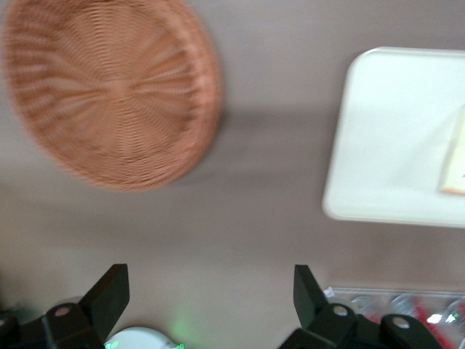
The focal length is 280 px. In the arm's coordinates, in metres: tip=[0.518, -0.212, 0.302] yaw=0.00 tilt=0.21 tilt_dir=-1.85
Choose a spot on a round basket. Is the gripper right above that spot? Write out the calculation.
Round basket: at (113, 79)
Where the gripper would land: (236, 142)
Gap right in the image ≈ -0.178 m
Gap up in the image ≈ 0.096 m
Image right, in the arm's axes = (cos(yaw), sin(yaw)) = (cos(0.00), sin(0.00)) = (1.000, 0.000)
Image up, in the arm's axes = (-sin(yaw), cos(yaw)) = (0.000, 1.000)
Move = gap right * image right + gap up * image up = -0.178 * (1.000, 0.000) + 0.096 * (0.000, 1.000) = (-0.178, 0.096) m
Goal = tip + move = (0.518, -0.212) + (-0.178, 0.096) = (0.340, -0.116) m
Length of the move = sqrt((-0.178)^2 + 0.096^2) = 0.202 m
Lined up (within 0.02 m)? 0.202 >= 0.02, so no
